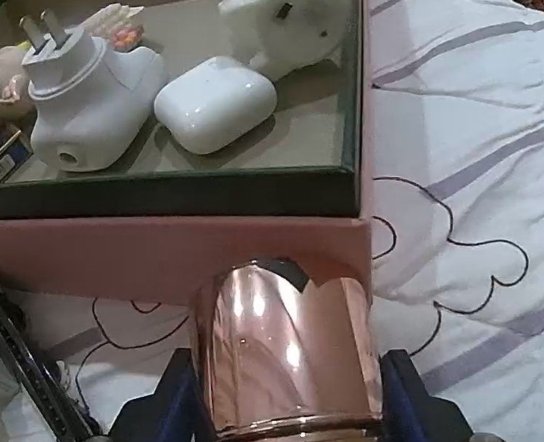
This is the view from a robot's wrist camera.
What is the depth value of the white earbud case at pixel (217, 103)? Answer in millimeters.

I'd say 163 millimeters.

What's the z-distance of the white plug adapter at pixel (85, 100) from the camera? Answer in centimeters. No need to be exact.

Depth: 16 centimeters.

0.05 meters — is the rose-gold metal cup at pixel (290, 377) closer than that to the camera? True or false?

False

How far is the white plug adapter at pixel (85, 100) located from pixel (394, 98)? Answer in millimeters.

Best guess: 124 millimeters.

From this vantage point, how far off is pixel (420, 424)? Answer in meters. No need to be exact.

Approximately 0.08 meters.

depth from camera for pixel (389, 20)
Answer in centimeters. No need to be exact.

22 centimeters.

